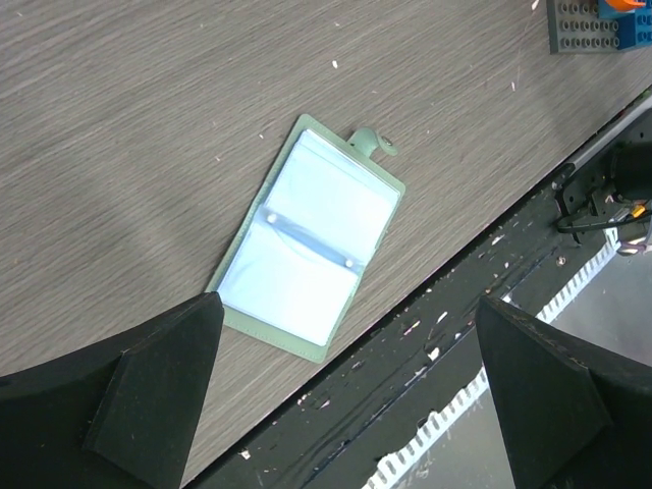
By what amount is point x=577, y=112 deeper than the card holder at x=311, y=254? About 12 centimeters.
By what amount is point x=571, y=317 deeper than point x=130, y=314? About 18 centimeters.
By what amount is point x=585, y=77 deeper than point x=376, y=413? About 8 centimeters.
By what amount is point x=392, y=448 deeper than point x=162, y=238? About 8 centimeters.
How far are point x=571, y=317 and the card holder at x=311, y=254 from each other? About 32 centimeters.
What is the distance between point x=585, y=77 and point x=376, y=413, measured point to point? About 40 centimeters.
